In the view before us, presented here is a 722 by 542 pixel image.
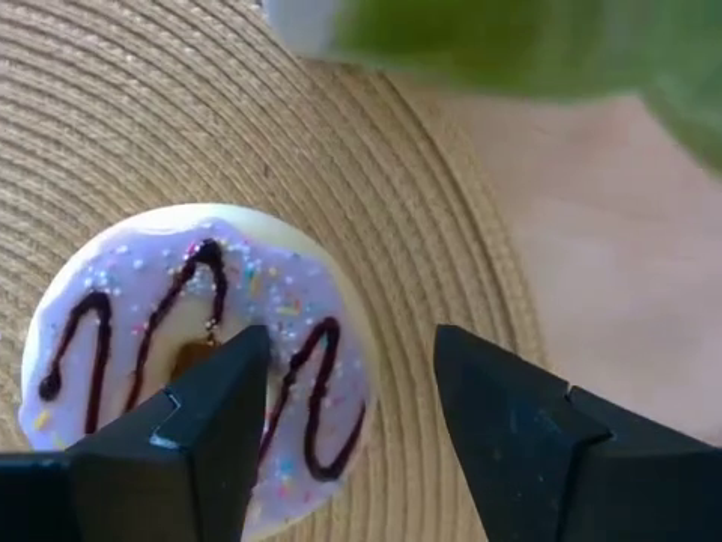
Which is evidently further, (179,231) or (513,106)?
(513,106)

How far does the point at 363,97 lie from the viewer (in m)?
0.131

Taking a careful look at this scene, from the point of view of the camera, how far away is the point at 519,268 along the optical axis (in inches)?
5.47

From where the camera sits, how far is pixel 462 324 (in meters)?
0.137

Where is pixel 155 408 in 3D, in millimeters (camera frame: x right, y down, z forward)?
(-29, 19, 66)

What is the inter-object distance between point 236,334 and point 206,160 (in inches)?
2.11

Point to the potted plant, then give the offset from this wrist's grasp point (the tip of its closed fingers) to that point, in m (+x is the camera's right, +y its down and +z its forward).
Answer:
(543,47), offset (0.049, -0.079, 0.027)

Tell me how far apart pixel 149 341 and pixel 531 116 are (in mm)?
114

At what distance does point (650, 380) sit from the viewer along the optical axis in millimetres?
145

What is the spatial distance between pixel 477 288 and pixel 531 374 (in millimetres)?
56

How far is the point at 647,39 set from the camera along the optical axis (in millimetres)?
140

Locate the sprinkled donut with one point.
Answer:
(199, 354)

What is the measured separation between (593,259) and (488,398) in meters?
0.076

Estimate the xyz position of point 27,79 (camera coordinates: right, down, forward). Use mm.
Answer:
(-88, -51, 121)

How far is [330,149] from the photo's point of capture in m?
0.131

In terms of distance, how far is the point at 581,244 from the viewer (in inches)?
5.55

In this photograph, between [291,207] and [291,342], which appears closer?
[291,342]

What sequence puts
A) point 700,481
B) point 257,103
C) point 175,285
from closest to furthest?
point 700,481 → point 175,285 → point 257,103

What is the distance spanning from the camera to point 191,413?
6.5 cm
